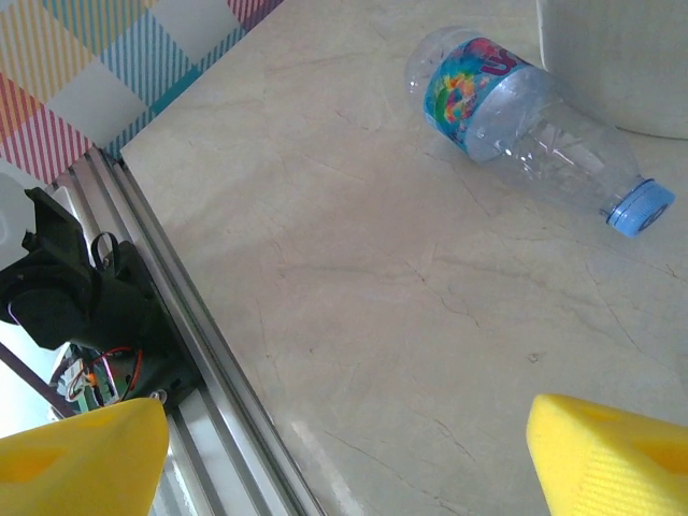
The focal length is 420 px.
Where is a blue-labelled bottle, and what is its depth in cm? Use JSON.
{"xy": [512, 117], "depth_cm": 26.2}
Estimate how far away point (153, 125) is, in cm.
54.0
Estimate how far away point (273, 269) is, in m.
0.363
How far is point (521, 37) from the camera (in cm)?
36.6
